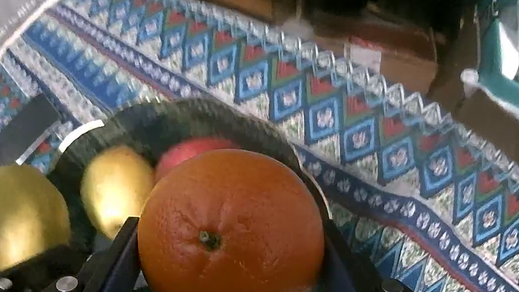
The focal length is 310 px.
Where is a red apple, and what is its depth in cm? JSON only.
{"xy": [177, 151], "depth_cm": 19.9}
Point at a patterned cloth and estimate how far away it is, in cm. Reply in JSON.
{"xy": [426, 201], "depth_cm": 17.8}
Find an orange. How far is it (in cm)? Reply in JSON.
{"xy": [230, 230], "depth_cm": 8.3}
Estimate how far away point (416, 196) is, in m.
0.181
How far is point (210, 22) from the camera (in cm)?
30.7
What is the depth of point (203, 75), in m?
0.296
